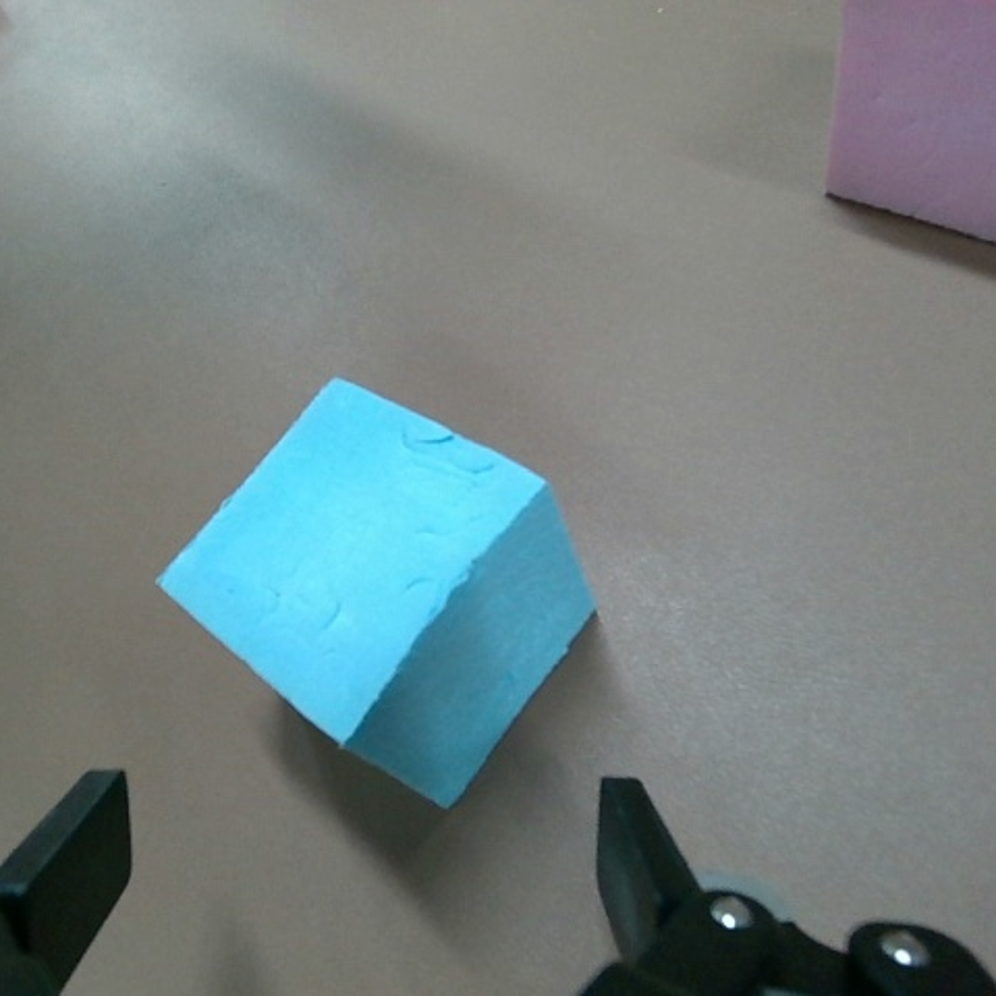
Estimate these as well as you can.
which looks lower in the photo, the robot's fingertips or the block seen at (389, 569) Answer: the robot's fingertips
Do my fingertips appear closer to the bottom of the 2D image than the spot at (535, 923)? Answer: no
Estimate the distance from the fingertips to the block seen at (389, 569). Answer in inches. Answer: 1.9 inches
